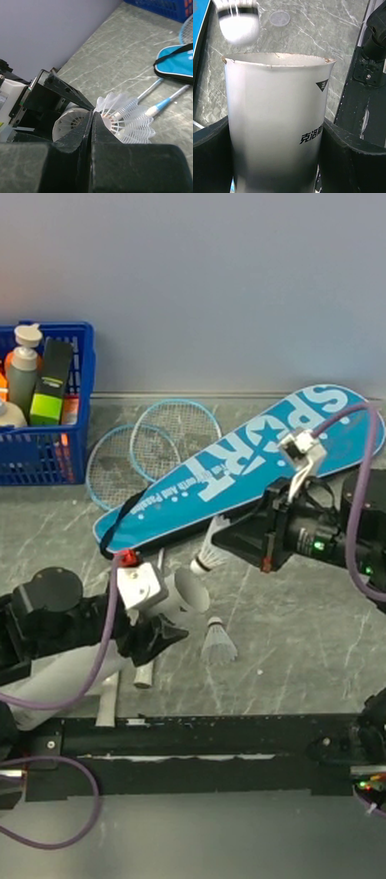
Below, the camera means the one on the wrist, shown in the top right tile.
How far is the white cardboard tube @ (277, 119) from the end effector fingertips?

7.4 cm

